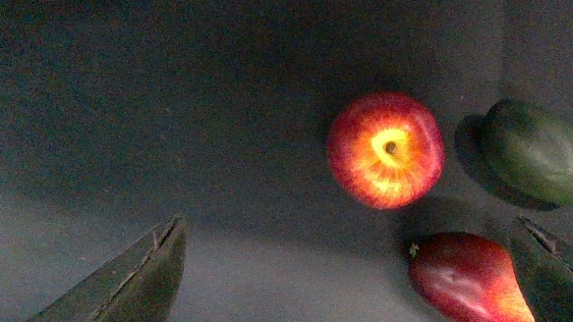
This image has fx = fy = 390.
Query: How far ahead, along the approach direction, is the pointed red-orange fruit at x=472, y=292 from the gripper fingers?
Result: 0.090 meters
Query: How far ahead, along the approach direction, is the dark green fruit at x=538, y=151 from the gripper fingers?
Result: 0.160 meters
Query: How far ahead, along the approach direction, is the apple at x=385, y=150 from the gripper fingers?
Result: 0.144 meters
Query: Side of the pointed red-orange fruit at x=472, y=292 with respect to the end effector: left or right?
Result: right
Query: Lateral offset direction of the dark green fruit at x=538, y=151 relative to the TCP: left or right?
Result: right
Query: Exercise: find the lateral displacement from the fingertips to the apple at x=385, y=150.
Result: 0.038 meters to the right
Query: For the pointed red-orange fruit at x=472, y=292, give the up-or-down offset from the gripper's boresight in the wrist image.
Result: 0.137 meters down
